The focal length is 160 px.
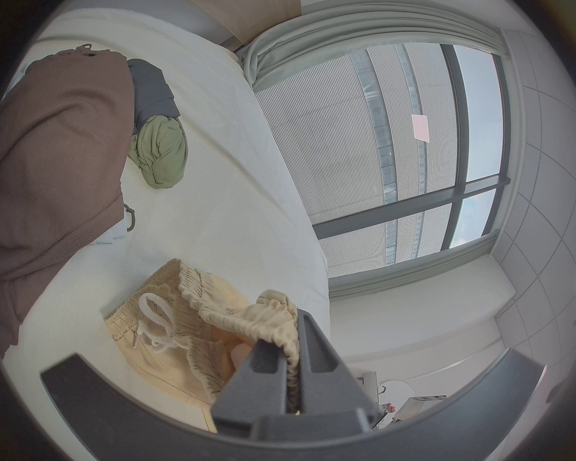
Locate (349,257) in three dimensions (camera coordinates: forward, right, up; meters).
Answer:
(1.689, 0.695, -0.305)

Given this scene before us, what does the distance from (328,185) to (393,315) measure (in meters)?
1.72

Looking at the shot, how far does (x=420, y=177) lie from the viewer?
112.0 centimetres

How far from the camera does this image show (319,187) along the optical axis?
1.30m

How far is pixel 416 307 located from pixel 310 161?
6.741 feet

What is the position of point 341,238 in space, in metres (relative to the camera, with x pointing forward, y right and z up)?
(1.530, 0.531, -0.076)

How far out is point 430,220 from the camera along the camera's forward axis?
4.253ft

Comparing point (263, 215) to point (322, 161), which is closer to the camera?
point (263, 215)

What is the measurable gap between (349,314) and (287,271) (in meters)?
1.67

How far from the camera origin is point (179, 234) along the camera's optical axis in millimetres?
234

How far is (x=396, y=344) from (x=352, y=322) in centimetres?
59.4

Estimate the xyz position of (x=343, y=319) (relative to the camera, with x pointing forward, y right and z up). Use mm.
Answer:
(1775, 707, -1128)

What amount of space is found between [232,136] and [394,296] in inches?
90.11

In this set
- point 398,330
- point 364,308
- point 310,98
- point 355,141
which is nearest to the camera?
point 310,98

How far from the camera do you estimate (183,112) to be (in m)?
0.26

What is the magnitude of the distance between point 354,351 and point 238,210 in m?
2.03

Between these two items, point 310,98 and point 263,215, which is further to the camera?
point 310,98

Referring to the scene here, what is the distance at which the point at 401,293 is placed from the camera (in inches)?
65.56

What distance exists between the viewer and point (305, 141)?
107.8 cm

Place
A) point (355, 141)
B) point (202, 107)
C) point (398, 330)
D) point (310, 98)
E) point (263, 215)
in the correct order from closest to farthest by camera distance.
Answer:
point (202, 107) → point (263, 215) → point (310, 98) → point (355, 141) → point (398, 330)

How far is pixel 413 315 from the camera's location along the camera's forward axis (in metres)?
1.43

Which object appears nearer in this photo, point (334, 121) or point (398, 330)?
point (334, 121)

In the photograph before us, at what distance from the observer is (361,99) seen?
849 millimetres
